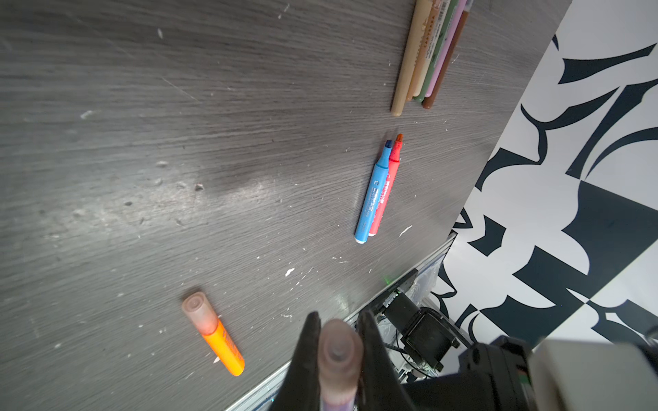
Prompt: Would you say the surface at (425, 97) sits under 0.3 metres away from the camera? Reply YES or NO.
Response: YES

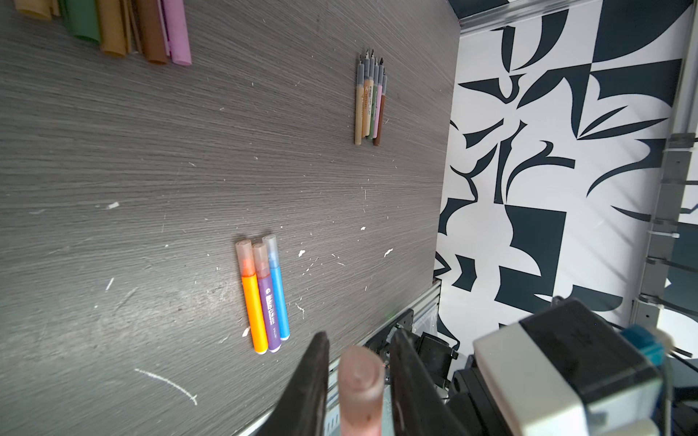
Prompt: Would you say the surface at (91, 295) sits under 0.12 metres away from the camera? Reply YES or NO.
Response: NO

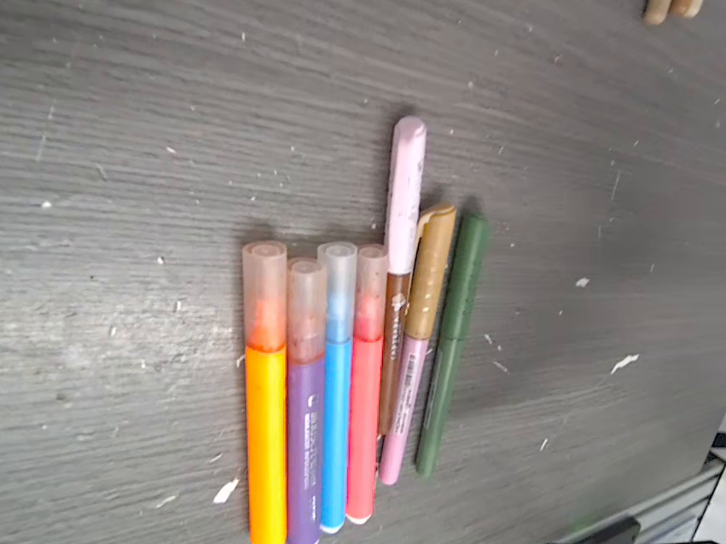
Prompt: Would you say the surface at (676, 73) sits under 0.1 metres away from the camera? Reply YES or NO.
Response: NO

